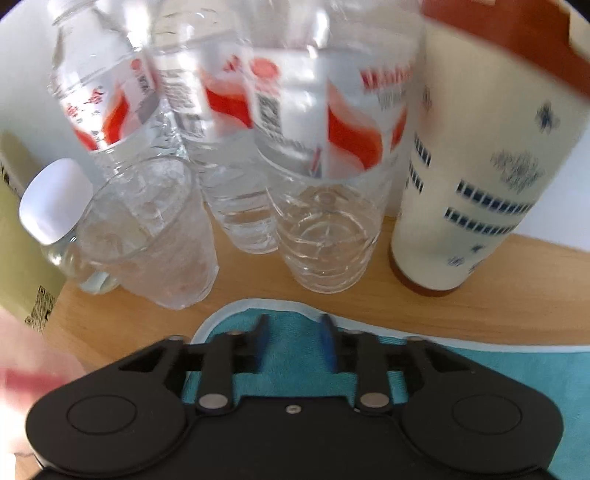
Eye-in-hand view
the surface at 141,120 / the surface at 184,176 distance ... 2.1in
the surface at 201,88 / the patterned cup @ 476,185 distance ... 4.8in
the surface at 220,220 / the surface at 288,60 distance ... 5.2in
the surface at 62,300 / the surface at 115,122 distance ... 7.9in
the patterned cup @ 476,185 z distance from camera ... 3.6in
